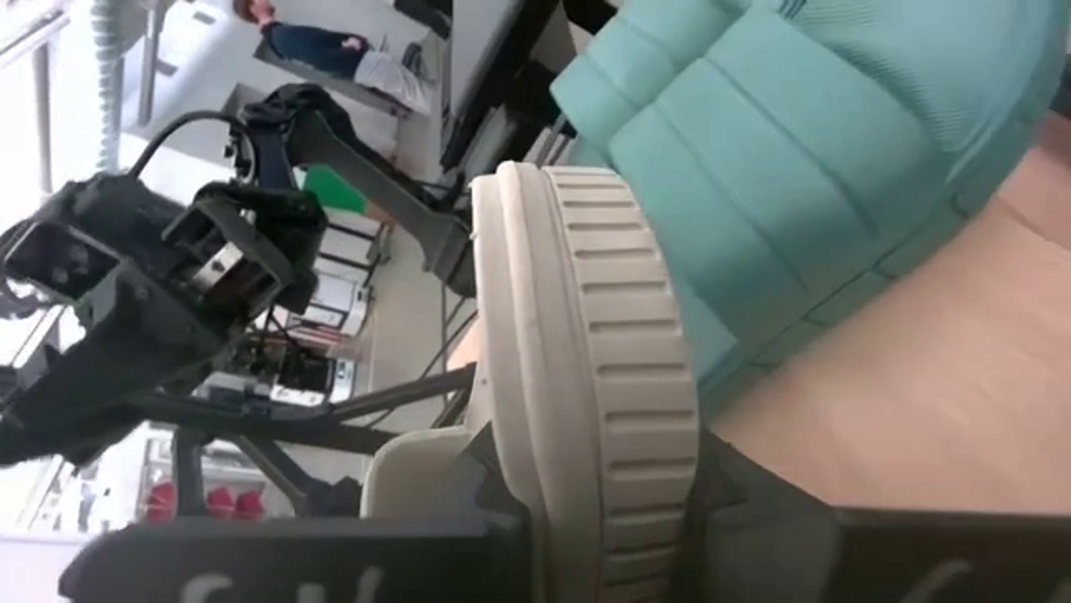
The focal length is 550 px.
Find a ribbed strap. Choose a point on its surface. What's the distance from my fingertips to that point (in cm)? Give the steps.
Where the fingertips would meet: at (584, 397), depth: about 10.9 cm
Ribbed strap: at (584, 369), depth: about 6.8 cm
Forward = object depth - fingertip depth = 6.8 - 10.9 = -4.1 cm
Right of the fingertips: about -0.4 cm
Down from the fingertips: about -1.0 cm
Total distance = sqrt(forward^2 + right^2 + down^2) = sqrt((-4.1)^2 + (-0.4)^2 + (-1.0)^2) = 4.2 cm
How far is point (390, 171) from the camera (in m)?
0.589
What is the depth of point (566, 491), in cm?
6.5
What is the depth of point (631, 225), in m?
0.081
